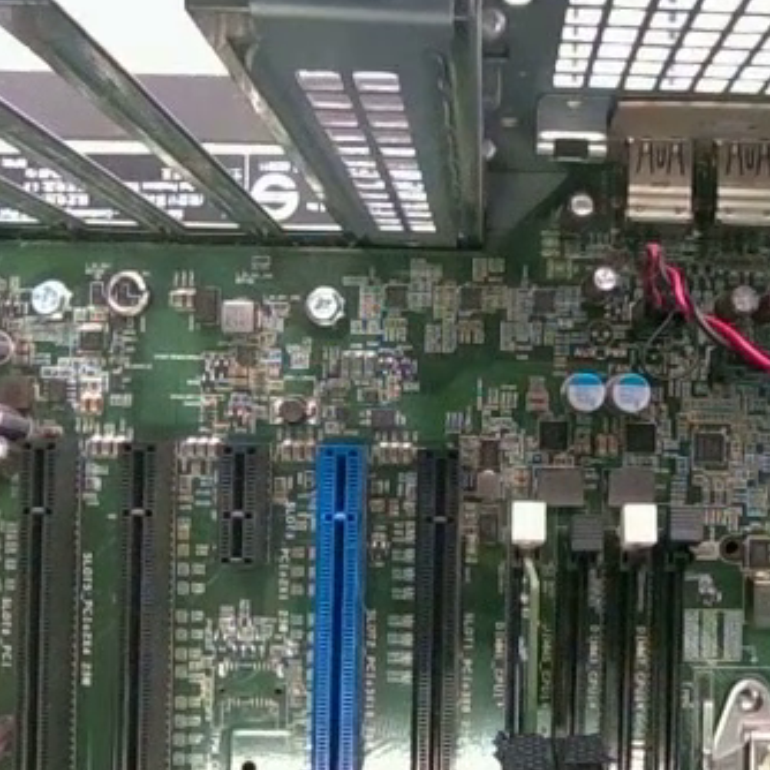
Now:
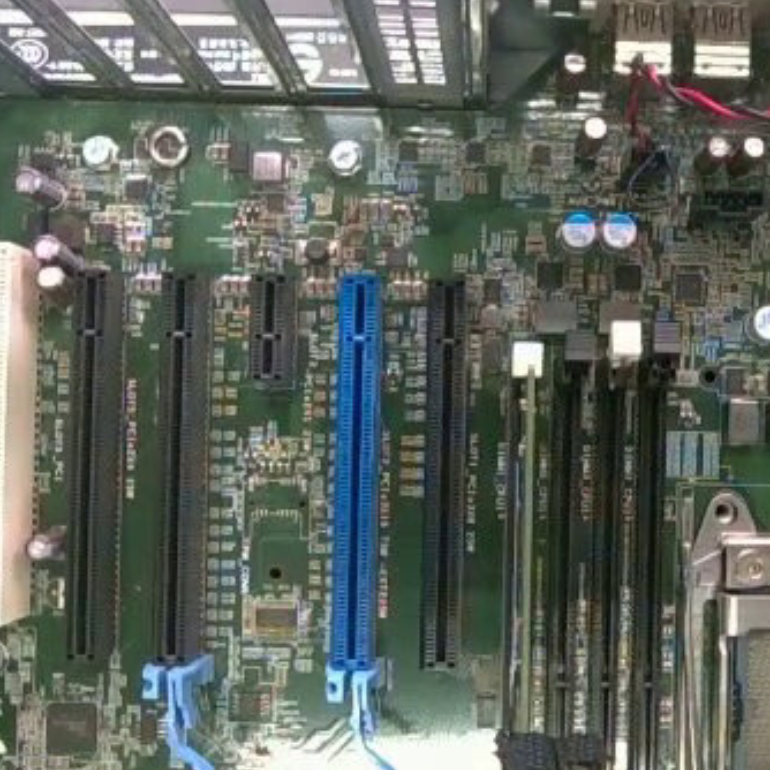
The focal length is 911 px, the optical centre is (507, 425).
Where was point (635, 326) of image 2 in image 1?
[650, 508]
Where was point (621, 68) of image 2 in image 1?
[633, 214]
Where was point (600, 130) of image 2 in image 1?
[610, 280]
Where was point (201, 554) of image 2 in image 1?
[166, 748]
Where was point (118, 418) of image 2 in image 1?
[72, 597]
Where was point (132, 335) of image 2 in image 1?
[87, 504]
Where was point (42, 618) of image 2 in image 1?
out of view
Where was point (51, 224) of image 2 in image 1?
out of view
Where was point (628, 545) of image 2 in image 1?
[640, 737]
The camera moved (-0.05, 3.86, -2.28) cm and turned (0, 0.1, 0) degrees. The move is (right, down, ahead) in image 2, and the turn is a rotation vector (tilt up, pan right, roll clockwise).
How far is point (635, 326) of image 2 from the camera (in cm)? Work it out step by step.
In image 1: (650, 508)
Lens distortion: small
Corrected for the turn = (650, 508) rotated by (0, -0.1, 0) degrees = (648, 508)
Disparity in y = 508 - 326 = 182 px
Pixels from centre = 508 - 425 = 83 px
Depth = (focal length × move down - pixels from centre × move ahead) / disparity = (911 × 3.86 - 83 × (-2.28)) / 182 = (3516.46 - (-189.24)) / 182 = 3705.7 / 182 = 20.4 cm
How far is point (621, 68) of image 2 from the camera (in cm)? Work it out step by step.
In image 1: (633, 214)
Lens distortion: small
Corrected for the turn = (633, 214) rotated by (0, -0.1, 0) degrees = (631, 214)
Disparity in y = 214 - 68 = 146 px
Pixels from centre = 214 - 425 = -211 px
Depth = (focal length × move down - pixels from centre × move ahead) / disparity = (911 × 3.86 - (-211) × (-2.28)) / 146 = (3516.46 - 481.08) / 146 = 3035.38 / 146 = 20.8 cm
